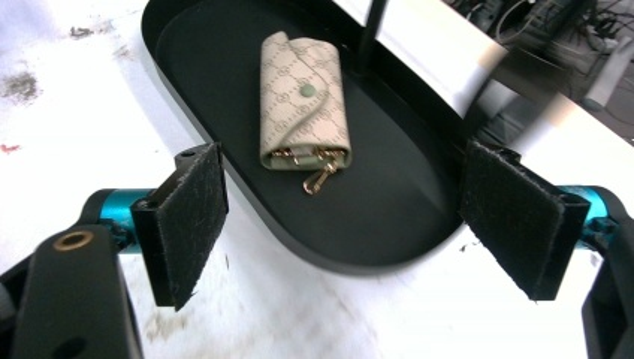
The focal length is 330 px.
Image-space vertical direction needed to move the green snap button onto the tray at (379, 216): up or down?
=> down
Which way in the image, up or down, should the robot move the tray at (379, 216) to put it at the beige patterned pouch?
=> up
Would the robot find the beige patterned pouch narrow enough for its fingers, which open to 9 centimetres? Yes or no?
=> yes
